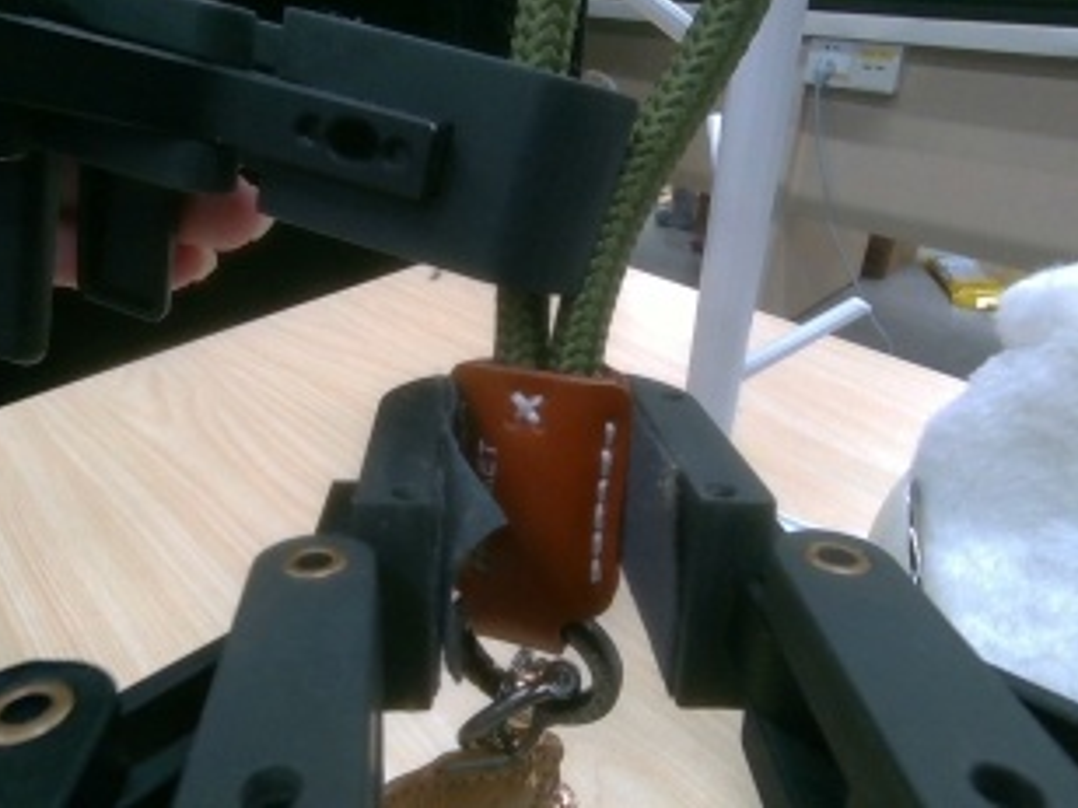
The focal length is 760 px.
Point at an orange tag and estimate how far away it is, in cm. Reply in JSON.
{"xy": [547, 428], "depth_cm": 8.6}
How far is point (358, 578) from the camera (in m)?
0.06
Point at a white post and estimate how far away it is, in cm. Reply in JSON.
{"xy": [764, 99], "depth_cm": 22.9}
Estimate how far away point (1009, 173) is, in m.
1.26
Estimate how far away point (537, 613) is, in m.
0.09
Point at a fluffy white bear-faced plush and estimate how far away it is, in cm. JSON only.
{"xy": [1058, 470], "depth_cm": 18.5}
